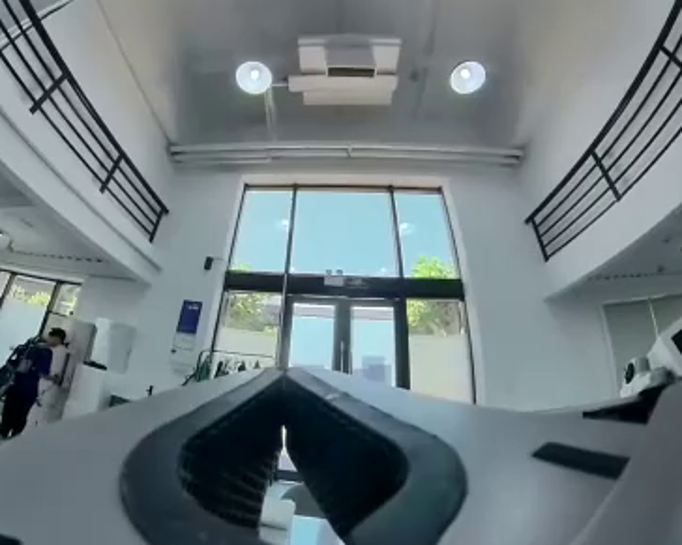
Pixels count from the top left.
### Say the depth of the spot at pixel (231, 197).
Approx. 4.44 m.

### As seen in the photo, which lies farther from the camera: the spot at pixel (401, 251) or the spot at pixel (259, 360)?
The spot at pixel (401, 251).

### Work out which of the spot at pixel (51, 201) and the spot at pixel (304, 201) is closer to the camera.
The spot at pixel (51, 201).

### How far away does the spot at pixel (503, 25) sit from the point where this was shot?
Approx. 3.40 m.

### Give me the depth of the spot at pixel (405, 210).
Approx. 4.95 m.

